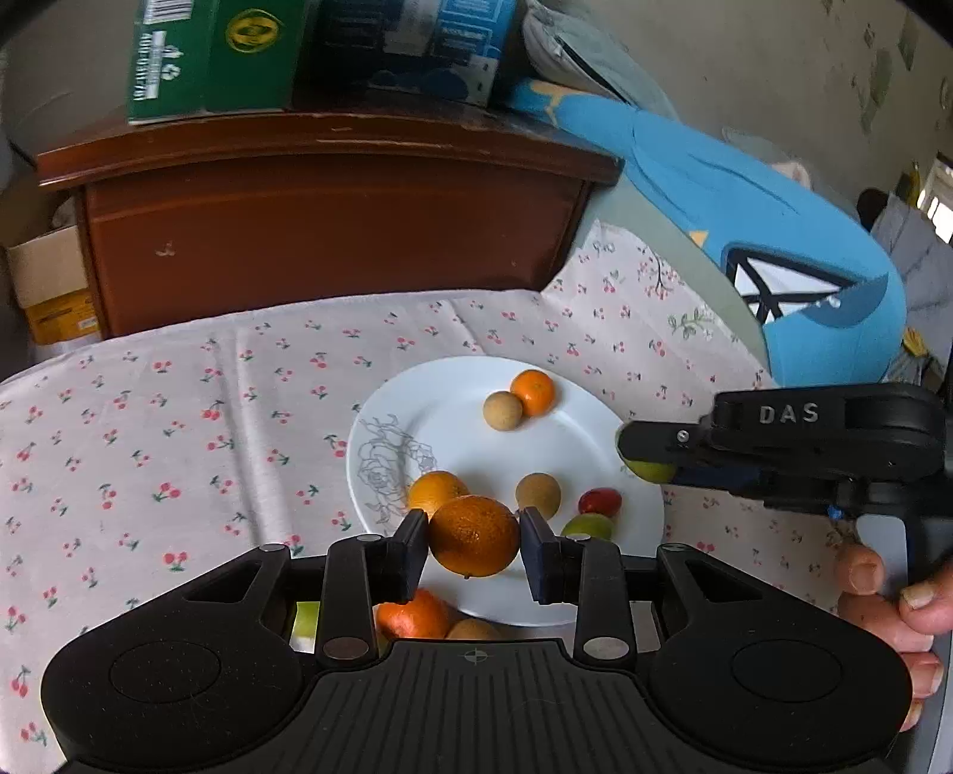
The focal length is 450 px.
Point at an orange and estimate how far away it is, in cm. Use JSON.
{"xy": [475, 533], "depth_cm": 13.5}
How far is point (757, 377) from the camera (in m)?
0.301
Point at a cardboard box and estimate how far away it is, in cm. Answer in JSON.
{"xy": [418, 46], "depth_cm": 39.4}
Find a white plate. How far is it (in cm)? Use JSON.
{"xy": [422, 423], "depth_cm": 29.1}
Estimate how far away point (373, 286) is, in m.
0.376
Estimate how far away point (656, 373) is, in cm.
38.3
